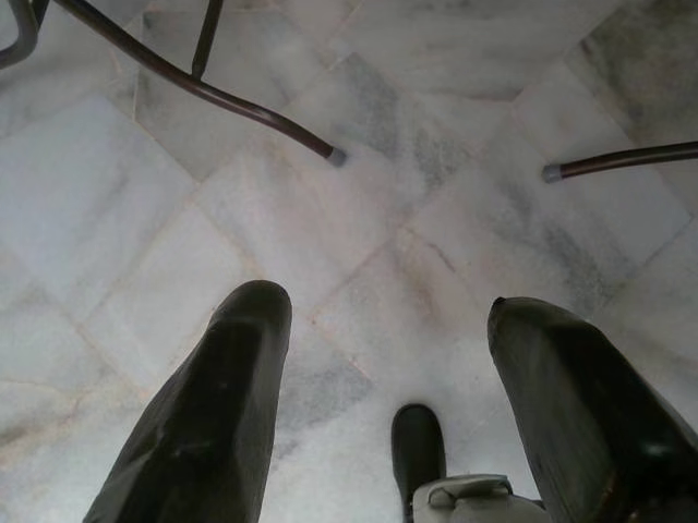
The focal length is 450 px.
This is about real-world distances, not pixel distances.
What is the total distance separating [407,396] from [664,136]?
56.2 cm

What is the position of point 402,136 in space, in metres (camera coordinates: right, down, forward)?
(0.067, -0.200, 0.704)

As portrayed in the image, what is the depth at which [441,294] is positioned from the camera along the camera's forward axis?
0.657 meters

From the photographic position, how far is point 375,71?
0.727 m

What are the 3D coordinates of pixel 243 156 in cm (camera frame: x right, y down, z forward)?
(-18.9, -17.1, 71.0)

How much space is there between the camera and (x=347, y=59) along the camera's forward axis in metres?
0.734

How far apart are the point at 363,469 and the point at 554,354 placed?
60.8 centimetres

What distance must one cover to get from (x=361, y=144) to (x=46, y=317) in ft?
1.850

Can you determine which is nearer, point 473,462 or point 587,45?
point 473,462

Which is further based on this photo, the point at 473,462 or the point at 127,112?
the point at 127,112

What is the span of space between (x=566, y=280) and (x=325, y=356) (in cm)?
37.1

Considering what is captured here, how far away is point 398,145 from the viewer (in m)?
0.701

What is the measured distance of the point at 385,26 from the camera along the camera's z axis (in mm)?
744

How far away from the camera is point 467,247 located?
668 millimetres

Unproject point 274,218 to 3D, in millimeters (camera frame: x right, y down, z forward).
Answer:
(-135, -69, 689)

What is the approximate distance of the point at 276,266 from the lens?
675mm

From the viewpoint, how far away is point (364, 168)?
69.7cm

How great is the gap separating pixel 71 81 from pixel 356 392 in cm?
71.7

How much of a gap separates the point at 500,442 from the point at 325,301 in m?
0.314

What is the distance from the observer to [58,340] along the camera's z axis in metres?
0.674
